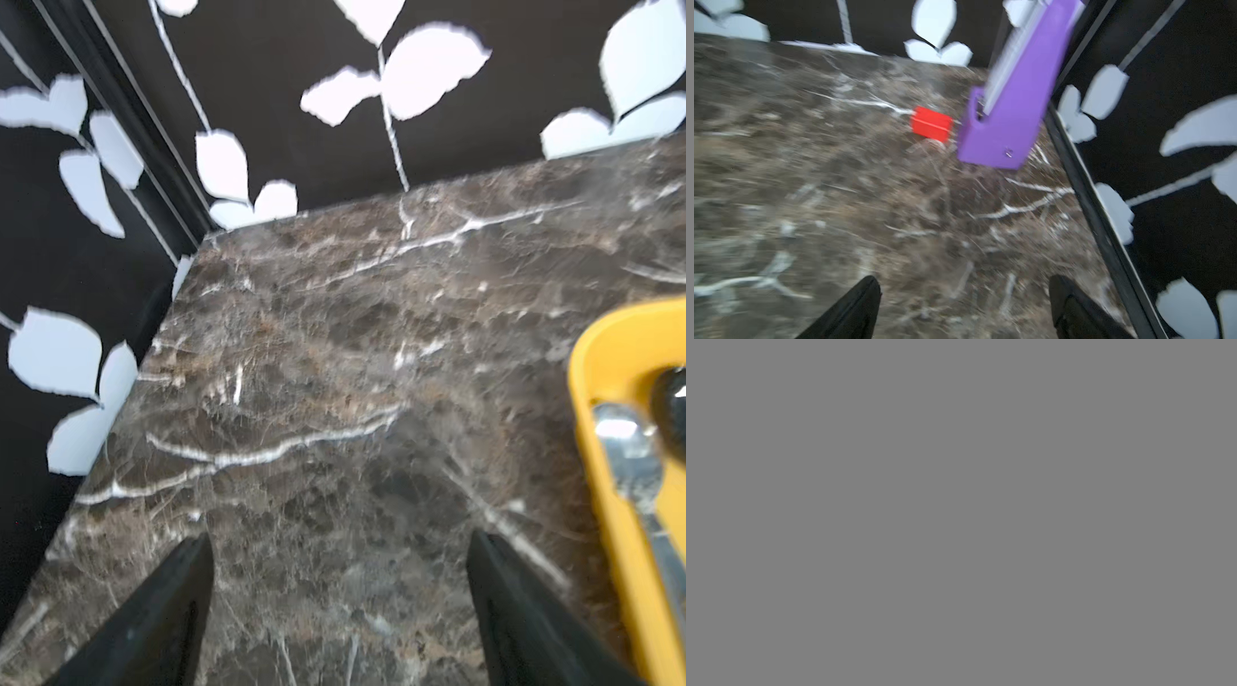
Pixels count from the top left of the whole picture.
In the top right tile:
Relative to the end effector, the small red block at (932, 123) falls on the left.
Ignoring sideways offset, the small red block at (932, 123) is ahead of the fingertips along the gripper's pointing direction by 22.7 centimetres.
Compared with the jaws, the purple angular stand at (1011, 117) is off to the right.
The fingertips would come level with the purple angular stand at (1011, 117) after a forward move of 18.2 centimetres.
